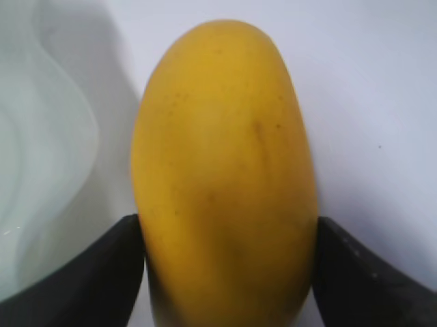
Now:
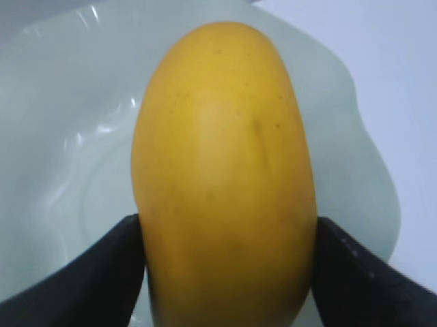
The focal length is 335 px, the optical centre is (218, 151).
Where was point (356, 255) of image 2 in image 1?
on the gripper
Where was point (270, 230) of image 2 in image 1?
moved
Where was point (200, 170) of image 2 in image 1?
moved
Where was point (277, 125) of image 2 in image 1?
moved
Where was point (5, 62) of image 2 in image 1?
out of view
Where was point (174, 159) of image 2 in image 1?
moved
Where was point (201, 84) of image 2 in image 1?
moved
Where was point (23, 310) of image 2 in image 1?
on the gripper
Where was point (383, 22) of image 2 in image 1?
out of view
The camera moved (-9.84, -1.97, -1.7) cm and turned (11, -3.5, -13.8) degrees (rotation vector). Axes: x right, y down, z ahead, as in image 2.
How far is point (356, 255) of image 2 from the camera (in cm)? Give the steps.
Same point in image 1: it moves with the camera, so can't triangulate
Depth by eye ≈ 8.9 cm
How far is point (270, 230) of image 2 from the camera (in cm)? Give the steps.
Same point in image 1: it moved, so can't triangulate
Depth by eye ≈ 8.6 cm
